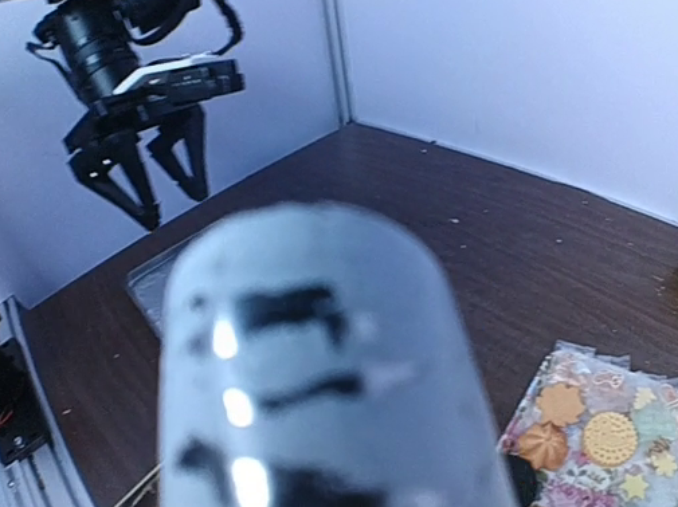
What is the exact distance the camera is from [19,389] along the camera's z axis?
1.395 ft

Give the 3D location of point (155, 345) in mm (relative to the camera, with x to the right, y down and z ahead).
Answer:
(-209, 103, 481)

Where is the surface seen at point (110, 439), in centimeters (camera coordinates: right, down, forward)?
(-22.8, 18.2, 38.7)

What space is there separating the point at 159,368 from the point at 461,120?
599 millimetres

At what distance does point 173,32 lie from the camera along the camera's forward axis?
0.62 metres

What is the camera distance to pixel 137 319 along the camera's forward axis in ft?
1.70

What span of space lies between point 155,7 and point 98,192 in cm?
15.5

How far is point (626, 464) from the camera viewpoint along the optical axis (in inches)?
11.07

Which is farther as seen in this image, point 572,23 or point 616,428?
point 572,23

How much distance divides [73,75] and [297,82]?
56.9 cm

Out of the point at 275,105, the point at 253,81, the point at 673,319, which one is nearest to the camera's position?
the point at 673,319

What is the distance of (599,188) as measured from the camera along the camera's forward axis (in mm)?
600

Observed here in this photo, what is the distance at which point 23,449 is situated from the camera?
36.5cm

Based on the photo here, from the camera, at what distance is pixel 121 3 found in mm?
304

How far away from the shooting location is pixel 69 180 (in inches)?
23.72

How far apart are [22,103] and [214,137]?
33.3 cm

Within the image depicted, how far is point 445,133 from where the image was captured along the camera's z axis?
0.77 metres

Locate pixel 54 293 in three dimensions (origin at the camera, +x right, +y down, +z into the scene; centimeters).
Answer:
(-42.2, 6.0, 58.5)

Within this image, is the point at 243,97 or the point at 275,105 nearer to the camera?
the point at 243,97

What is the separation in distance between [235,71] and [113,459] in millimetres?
358

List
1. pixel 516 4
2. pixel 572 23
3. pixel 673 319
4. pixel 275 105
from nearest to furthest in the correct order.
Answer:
pixel 673 319 → pixel 572 23 → pixel 516 4 → pixel 275 105

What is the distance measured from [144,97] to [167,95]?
2.5cm

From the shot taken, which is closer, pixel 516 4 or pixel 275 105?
pixel 516 4
